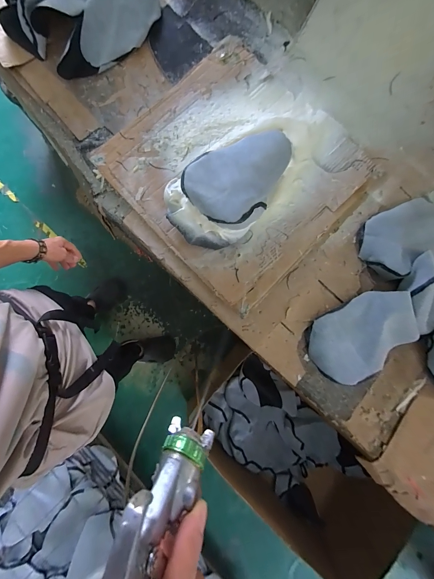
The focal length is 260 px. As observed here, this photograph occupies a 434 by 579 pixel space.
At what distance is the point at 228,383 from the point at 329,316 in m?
0.732

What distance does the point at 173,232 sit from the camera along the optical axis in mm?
649

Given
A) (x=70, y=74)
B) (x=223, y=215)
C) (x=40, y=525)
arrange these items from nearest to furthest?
(x=223, y=215) < (x=70, y=74) < (x=40, y=525)

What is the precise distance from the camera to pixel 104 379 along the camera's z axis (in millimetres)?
501

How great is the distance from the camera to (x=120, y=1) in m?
0.579

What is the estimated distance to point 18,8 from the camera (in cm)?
53.1

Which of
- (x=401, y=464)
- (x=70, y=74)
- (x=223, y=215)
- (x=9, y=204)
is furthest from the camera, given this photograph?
(x=9, y=204)

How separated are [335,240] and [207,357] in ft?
2.894

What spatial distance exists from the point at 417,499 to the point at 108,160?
117.8 centimetres

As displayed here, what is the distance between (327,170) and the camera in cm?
69.8

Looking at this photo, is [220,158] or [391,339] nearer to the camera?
[220,158]

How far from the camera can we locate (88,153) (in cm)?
63.9

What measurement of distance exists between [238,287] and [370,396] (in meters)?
0.445

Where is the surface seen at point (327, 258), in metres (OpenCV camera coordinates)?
(0.275, -0.093, 0.703)

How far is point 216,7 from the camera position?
2.205 ft

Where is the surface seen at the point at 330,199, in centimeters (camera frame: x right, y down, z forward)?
(28.7, -24.6, 69.0)

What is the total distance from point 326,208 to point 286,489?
134.8 cm

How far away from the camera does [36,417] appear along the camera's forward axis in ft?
1.175

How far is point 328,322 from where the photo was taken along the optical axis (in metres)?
0.682

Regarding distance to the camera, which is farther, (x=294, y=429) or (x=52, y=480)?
(x=294, y=429)

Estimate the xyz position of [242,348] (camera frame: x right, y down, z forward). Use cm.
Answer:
(10.1, 25.5, 131.3)

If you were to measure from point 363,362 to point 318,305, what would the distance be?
0.525 ft

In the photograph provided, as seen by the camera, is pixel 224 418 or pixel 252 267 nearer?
pixel 252 267
